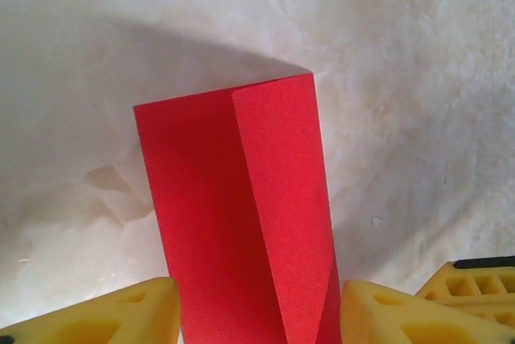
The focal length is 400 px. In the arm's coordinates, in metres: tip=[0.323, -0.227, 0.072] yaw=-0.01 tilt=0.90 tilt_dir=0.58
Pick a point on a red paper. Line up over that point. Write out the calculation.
Red paper: pixel (233, 155)
Spot straight below the gripper: (139, 255)
Offset right in the picture ≈ 0.008 m
Offset up in the picture ≈ 0.034 m
Picture right, in the arm's axes = (cos(yaw), sin(yaw)) = (cos(-0.01), sin(-0.01)) = (1.000, -0.010)
Picture up, in the arm's axes = (-sin(yaw), cos(yaw)) = (0.010, 1.000)
Move = offset right × picture right + offset up × picture up = 0.008 × (1.000, -0.010) + 0.034 × (0.010, 1.000) = (0.008, 0.034) m
Goal = tip + move = (0.323, -0.227) + (0.008, 0.034) = (0.331, -0.193) m
Length of the move = √(0.008² + 0.034²) = 0.035 m
Lined up to begin with (within 0.02 m)? 0.035 ≥ 0.02, so no
